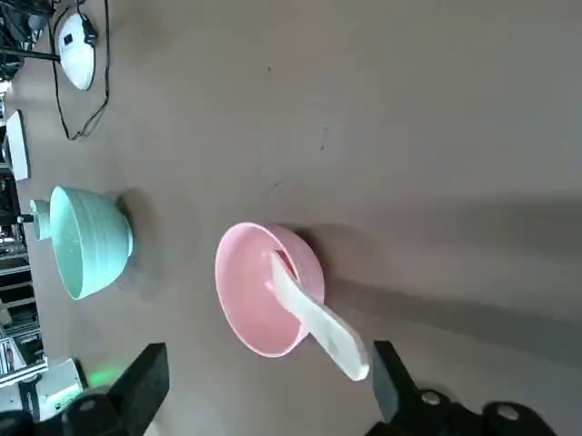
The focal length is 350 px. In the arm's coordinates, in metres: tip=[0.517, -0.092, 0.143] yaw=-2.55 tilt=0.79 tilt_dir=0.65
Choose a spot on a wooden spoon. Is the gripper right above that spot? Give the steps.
Wooden spoon: at (318, 319)
Spot straight below the gripper: (422, 270)
Error right in the image ≈ -0.026 m
Error up in the image ≈ -0.017 m
Image right, in the arm's axes = (cos(yaw), sin(yaw)) = (cos(-2.55), sin(-2.55)) = (-0.830, -0.558)
Image up, in the arm's axes = (-sin(yaw), cos(yaw)) = (0.558, -0.830)
Move = error right × image right + error up × image up = -0.026 × (-0.830, -0.558) + (-0.017) × (0.558, -0.830) = (0.012, 0.029) m
Goal = tip + move = (0.517, -0.092) + (0.012, 0.029) = (0.529, -0.063) m
Length of the move = √(0.012² + 0.029²) = 0.031 m
Lined up (within 0.02 m)? 0.031 ≥ 0.02, so no
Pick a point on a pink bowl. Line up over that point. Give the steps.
Pink bowl: at (258, 291)
Spot straight below the gripper: (422, 270)
Error right in the image ≈ -0.160 m
Error up in the image ≈ -0.049 m
Image right, in the arm's axes = (cos(yaw), sin(yaw)) = (cos(-2.55), sin(-2.55)) = (-0.830, -0.558)
Image up, in the arm's axes = (-sin(yaw), cos(yaw)) = (0.558, -0.830)
Move = error right × image right + error up × image up = -0.160 × (-0.830, -0.558) + (-0.049) × (0.558, -0.830) = (0.105, 0.130) m
Goal = tip + move = (0.517, -0.092) + (0.105, 0.130) = (0.622, 0.038) m
Length of the move = √(0.105² + 0.130²) = 0.167 m
Lined up to begin with (within 0.02 m)? 0.167 ≥ 0.02, so no
